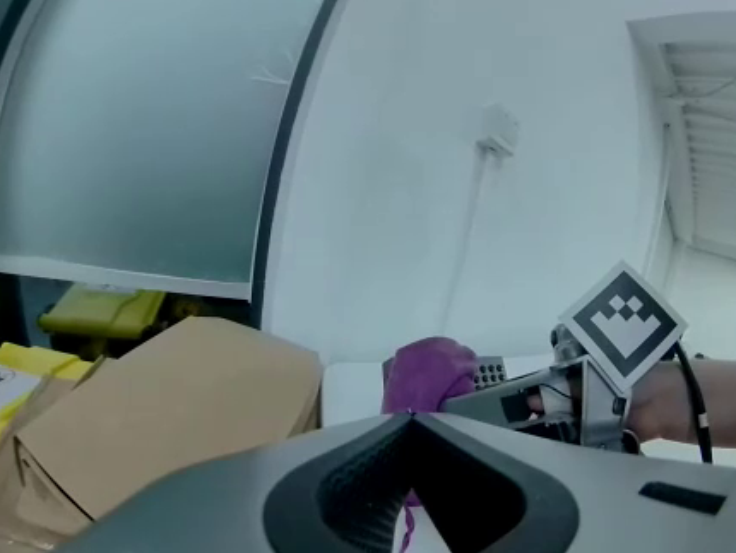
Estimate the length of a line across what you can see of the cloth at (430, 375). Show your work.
Physical span ≈ 8.3 cm
Endpoints: (385, 375), (474, 375)
Span in the image = 474 - 385 = 89 px
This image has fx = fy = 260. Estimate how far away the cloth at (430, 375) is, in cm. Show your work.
Distance = focal length × physical span / span in the image = 260 × 8.3 / 89 = 24.2 cm
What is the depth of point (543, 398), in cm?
16.5
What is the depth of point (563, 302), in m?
0.822
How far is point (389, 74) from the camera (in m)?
0.335
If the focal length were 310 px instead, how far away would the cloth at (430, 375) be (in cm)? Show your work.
Distance = focal length × physical span / span in the image = 310 × 8.3 / 89 = 28.9 cm
